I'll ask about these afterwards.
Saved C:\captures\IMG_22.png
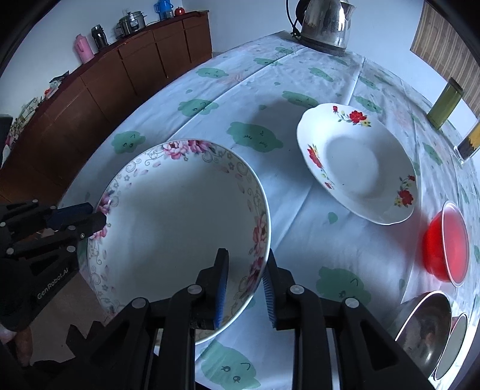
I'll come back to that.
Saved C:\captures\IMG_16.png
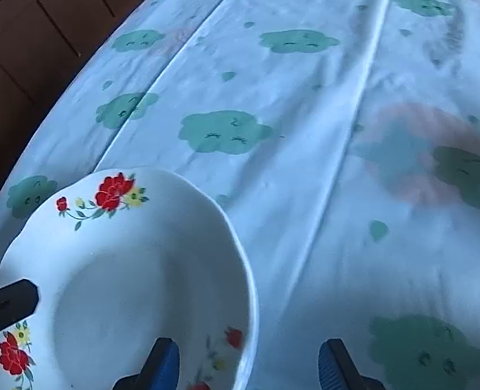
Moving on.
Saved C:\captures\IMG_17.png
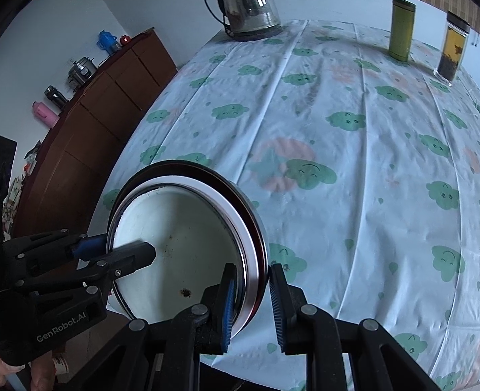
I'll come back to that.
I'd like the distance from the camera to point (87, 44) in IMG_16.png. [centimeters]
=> 192.0 cm.
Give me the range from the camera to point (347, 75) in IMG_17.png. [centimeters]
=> 32.6 cm.
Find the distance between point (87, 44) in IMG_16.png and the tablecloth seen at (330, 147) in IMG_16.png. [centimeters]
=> 216.9 cm.
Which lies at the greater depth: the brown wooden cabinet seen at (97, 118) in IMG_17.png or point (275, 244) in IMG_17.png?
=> The brown wooden cabinet seen at (97, 118) in IMG_17.png.
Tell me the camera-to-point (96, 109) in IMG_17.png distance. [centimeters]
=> 142.5 cm.
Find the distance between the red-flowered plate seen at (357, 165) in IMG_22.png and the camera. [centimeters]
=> 19.9 cm.
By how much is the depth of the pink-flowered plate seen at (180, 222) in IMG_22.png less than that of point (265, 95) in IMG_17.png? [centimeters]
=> 19.1 cm.
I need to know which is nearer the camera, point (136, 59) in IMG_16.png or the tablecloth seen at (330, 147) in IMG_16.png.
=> The tablecloth seen at (330, 147) in IMG_16.png.
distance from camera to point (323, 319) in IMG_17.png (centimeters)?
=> 6.4 cm.
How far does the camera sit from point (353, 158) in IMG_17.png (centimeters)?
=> 24.9 cm.
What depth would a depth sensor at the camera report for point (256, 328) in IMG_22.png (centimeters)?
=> 13.6 cm.
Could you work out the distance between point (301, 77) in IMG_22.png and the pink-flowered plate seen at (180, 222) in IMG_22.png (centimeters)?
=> 34.3 cm.
